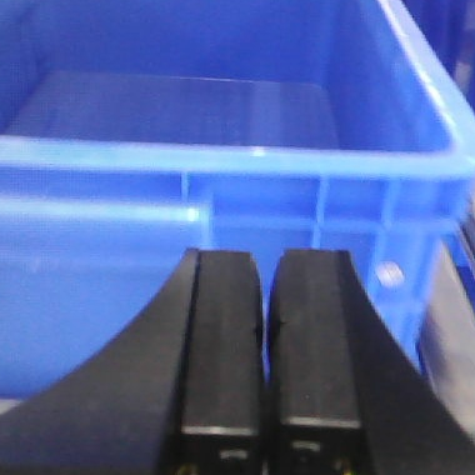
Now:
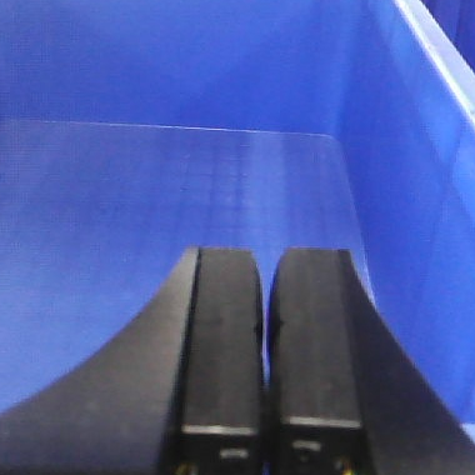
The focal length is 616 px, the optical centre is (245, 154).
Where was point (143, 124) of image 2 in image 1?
[166, 75]
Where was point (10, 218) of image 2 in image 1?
[70, 139]
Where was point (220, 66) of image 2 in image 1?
[230, 27]
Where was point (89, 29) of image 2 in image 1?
out of view
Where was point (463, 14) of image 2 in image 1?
out of view
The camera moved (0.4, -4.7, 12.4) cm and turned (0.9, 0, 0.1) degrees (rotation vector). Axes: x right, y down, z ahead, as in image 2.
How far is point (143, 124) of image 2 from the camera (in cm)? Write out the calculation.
Match in image 1: (166, 75)
Lens distortion: small
Corrected for the turn = (166, 75) rotated by (-0.9, 0, -0.1) degrees = (166, 85)
Parallax in y = 85 - 124 = -39 px
Pixels from centre = 85 - 154 = -69 px
Depth = (focal length * move down - pixels from centre * move ahead) / parallax = (616 * (-4.7) - (-69) * 12.4) / (-39) = (-2895.2 - (-855.6)) / (-39) = -2039.6 / (-39) = 52.3 cm
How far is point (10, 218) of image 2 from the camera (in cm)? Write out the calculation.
Match in image 1: (70, 139)
Lens distortion: small
Corrected for the turn = (70, 139) rotated by (-0.9, 0, -0.1) degrees = (70, 149)
Parallax in y = 149 - 218 = -69 px
Pixels from centre = 149 - 154 = -5 px
Depth = (focal length * move down - pixels from centre * move ahead) / parallax = (616 * (-4.7) - (-5) * 12.4) / (-69) = (-2895.2 - (-62)) / (-69) = -2833.2 / (-69) = 41.1 cm
